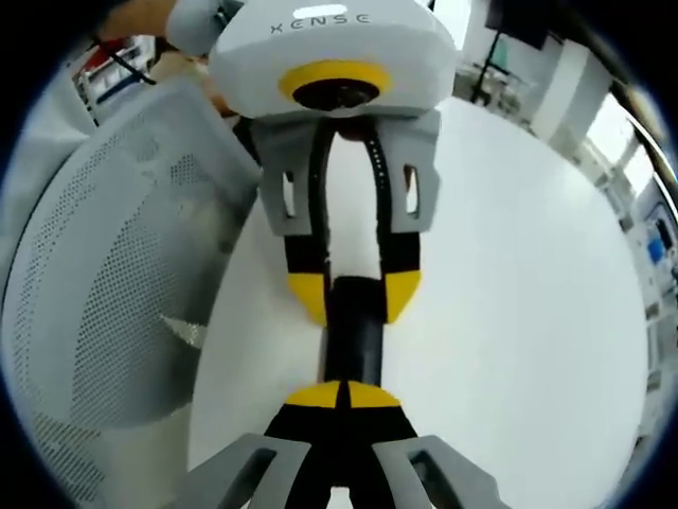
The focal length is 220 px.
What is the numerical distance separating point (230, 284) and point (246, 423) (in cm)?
11.2

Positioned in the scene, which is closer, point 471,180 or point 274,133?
point 274,133

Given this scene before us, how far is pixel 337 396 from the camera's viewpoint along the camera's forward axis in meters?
0.09

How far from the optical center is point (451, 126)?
1.019 feet

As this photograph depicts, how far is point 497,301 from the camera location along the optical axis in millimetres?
172

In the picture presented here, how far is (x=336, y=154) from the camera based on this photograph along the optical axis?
0.803ft

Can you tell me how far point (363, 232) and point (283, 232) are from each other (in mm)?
93

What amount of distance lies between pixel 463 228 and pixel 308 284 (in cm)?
17.1

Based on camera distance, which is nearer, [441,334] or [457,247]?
[441,334]

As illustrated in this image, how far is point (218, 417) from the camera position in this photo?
0.12m

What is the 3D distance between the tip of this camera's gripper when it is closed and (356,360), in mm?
6

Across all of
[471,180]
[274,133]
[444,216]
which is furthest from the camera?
[471,180]

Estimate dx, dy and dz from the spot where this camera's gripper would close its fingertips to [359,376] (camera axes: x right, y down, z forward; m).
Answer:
(0.000, 0.010, 0.000)

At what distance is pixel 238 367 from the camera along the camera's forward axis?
0.14 meters

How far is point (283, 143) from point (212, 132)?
131mm

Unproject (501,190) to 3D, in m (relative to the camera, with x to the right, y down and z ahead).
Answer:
(0.227, -0.115, 0.241)

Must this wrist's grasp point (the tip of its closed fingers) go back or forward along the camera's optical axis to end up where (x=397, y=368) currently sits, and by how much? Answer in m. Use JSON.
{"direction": "forward", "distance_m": 0.021}

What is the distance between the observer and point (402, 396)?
14.0cm

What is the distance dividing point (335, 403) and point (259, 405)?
3.40 inches

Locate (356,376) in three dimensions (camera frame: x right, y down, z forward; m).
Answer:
(0.010, 0.065, 0.127)

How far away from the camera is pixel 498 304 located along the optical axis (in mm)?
171

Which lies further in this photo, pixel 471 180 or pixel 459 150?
pixel 459 150

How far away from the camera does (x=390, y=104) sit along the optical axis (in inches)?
2.66

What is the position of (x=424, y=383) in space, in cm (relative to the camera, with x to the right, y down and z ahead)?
(6.2, 8.3, 14.4)

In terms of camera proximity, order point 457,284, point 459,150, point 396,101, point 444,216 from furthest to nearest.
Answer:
point 459,150 > point 444,216 > point 457,284 > point 396,101

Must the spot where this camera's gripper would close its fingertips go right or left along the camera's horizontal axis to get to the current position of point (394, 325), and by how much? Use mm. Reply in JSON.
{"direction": "right", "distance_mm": 29}

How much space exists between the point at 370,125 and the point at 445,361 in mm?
166
